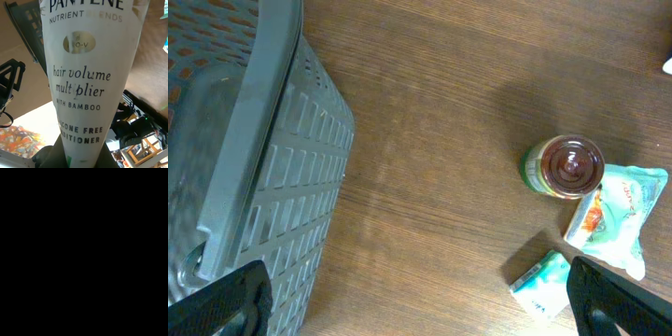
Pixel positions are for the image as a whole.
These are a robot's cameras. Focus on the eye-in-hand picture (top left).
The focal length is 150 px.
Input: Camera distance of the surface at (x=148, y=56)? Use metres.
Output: 0.412 metres.
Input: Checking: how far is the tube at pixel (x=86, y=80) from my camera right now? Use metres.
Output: 0.061 metres.
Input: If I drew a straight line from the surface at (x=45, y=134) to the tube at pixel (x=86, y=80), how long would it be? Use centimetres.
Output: 301.6 centimetres.
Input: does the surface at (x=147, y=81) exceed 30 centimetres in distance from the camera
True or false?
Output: True.
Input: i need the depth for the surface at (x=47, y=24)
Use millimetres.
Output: 65 millimetres.
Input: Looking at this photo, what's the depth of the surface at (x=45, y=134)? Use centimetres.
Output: 282.9 centimetres.
